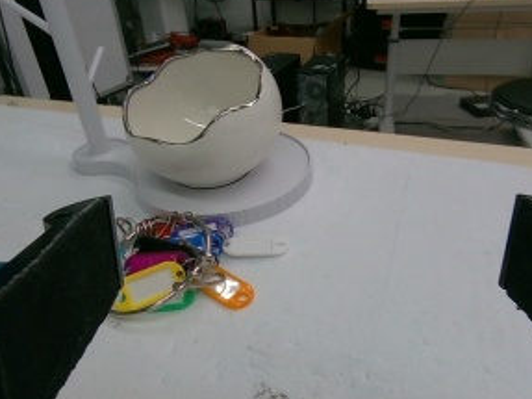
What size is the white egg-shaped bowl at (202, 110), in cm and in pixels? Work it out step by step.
Real span ≈ 12.5 cm
Edge pixels: (130, 144), (279, 94)
Span in the image = sqrt((279 - 130)^2 + (144 - 94)^2) = 157 px
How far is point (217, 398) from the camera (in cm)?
20.1
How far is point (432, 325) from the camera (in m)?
0.23
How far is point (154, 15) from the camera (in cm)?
280.8
